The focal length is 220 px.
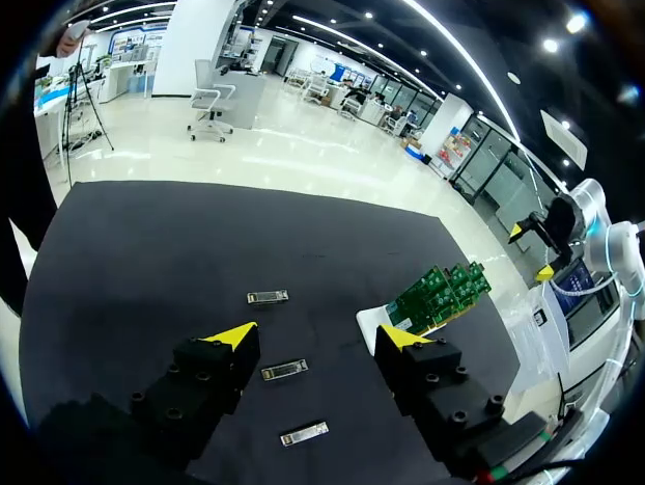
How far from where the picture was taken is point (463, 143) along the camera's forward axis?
457.9 cm

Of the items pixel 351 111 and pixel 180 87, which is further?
pixel 351 111

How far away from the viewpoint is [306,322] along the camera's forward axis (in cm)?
29.4

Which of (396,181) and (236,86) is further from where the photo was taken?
(396,181)

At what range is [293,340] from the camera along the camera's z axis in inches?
10.56

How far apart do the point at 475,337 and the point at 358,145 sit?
394.7cm

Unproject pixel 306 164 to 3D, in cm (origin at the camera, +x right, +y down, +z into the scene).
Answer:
(-18.6, -89.9, 241.3)

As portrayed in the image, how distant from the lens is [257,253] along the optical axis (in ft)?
1.106

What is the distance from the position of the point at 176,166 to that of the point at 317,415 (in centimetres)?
202.4

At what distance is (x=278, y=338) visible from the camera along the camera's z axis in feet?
0.856

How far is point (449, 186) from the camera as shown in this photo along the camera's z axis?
16.417 feet

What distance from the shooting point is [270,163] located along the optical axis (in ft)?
6.927

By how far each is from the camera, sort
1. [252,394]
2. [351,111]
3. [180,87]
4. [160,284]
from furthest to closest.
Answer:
[351,111] → [180,87] → [160,284] → [252,394]

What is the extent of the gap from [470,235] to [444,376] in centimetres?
407.6

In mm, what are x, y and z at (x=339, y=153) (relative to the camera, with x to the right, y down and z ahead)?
(257, -1355, 3122)

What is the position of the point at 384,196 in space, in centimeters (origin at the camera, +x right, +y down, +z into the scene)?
(78.1, -58.0, 265.5)

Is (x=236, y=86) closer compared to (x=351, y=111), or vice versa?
(x=236, y=86)

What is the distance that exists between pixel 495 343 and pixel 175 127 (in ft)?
10.560

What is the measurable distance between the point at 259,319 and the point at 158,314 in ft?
0.452

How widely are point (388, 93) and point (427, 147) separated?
1.979 meters

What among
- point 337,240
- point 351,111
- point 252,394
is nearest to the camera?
point 252,394

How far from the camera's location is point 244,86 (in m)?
1.996

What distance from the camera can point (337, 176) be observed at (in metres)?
2.526
